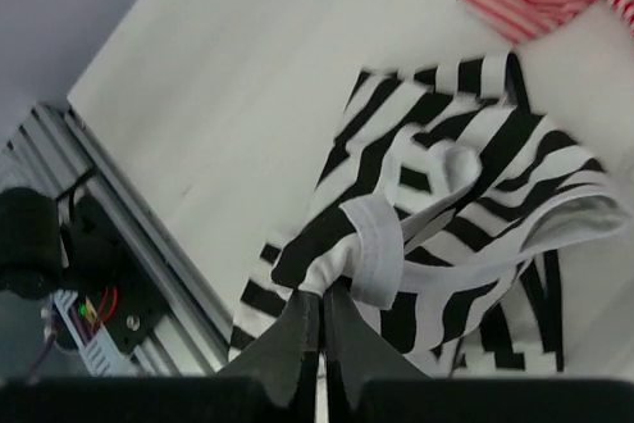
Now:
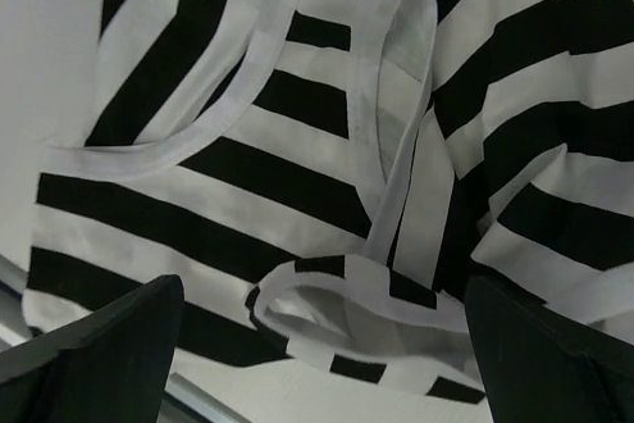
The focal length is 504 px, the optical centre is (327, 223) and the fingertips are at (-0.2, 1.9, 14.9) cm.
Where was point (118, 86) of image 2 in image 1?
[318, 212]
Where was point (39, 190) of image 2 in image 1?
[262, 250]
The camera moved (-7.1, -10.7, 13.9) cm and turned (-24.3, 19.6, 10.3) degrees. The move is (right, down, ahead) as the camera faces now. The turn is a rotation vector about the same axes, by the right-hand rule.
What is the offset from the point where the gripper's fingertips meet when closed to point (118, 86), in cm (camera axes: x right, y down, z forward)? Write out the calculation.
Same point in image 1: (318, 212)
Lens distortion: small
Corrected for the turn = (318, 212) rotated by (24.3, -19.6, -10.3) degrees = (100, -9)
Shift in y = -9 - 86 = -95 px
Pixels from centre = -9 - 223 = -232 px
Depth = (focal length * move down - pixels from centre * move ahead) / shift = (504 * (-10.7) - (-232) * 13.9) / (-95) = (-5392.8 - (-3224.8)) / (-95) = -2168 / (-95) = 22.8 cm
Right of the camera ~ -9.6 cm
Down from the camera ~ -6.3 cm
From the fingertips = (right, down, depth) - fingertips = (-9.6, -6.3, 22.8) - (-0.2, 1.9, 14.9) = (-9.4, -8.2, 7.9) cm
Would closing now pinch that exact spot? no
